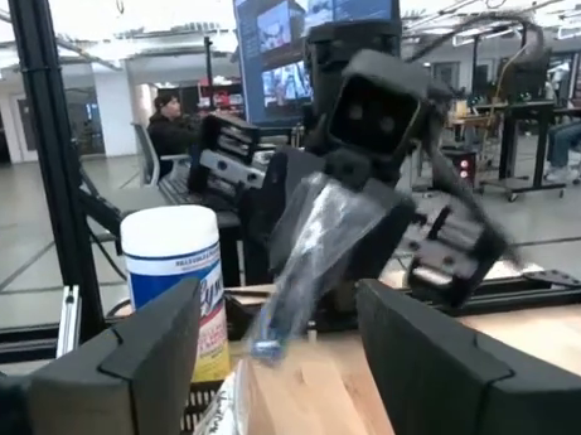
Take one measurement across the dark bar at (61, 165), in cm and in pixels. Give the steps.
Physical span ≈ 4.6 cm
Edges: (40, 170), (78, 162)
Span in pixels = √((78 - 40)² + (170 - 162)²) = 39 px
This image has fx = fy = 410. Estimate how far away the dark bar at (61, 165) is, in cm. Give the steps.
Distance = focal length × physical span / span in pixels = 410 × 4.6 / 39 = 48.4 cm
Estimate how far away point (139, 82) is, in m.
5.084
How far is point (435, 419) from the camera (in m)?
0.071
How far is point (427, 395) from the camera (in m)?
0.073
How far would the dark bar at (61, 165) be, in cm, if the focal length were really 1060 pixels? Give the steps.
Distance = focal length × physical span / span in pixels = 1060 × 4.6 / 39 = 125.0 cm
